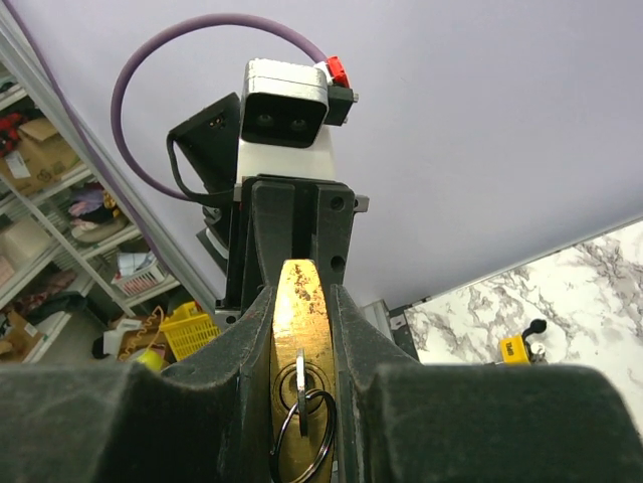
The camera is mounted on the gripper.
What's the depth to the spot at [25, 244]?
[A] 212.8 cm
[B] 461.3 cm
A
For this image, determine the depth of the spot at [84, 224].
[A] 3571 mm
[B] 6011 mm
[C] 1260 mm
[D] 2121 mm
D
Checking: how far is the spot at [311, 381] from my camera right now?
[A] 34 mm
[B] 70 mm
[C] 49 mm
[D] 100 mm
D
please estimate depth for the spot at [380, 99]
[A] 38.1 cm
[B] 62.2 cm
B
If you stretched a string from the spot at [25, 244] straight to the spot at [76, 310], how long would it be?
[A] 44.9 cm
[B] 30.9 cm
A
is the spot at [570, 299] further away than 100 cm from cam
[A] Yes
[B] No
B
